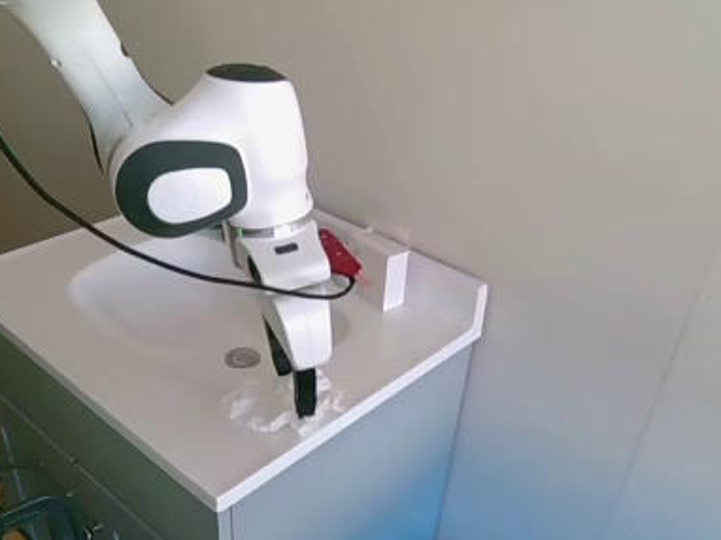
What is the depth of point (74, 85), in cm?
66.1
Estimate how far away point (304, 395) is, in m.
0.766
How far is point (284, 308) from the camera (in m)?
0.660
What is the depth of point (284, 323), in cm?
66.3
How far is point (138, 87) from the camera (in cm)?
68.5
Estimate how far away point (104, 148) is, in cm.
67.2
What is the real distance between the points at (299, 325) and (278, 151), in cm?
15.2
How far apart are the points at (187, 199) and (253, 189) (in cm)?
6.3
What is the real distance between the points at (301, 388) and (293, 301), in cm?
12.5
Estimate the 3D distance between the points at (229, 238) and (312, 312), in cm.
11.1
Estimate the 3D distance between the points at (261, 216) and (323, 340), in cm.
12.6
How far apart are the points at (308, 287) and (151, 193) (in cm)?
15.9
